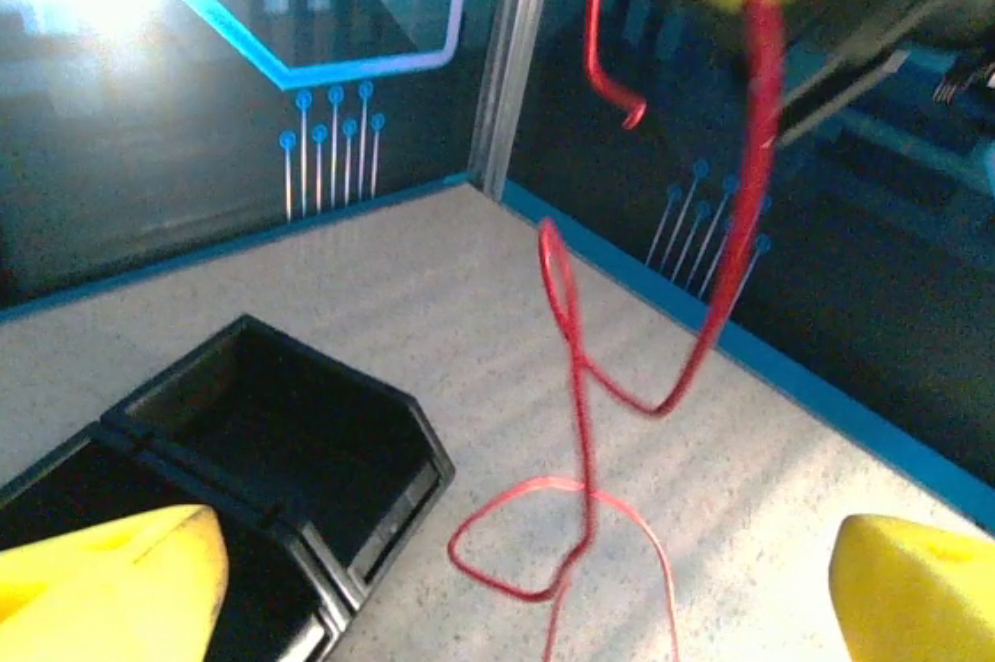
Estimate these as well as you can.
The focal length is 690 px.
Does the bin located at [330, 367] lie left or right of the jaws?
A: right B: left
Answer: B
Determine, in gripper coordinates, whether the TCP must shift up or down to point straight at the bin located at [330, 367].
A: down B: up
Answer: A
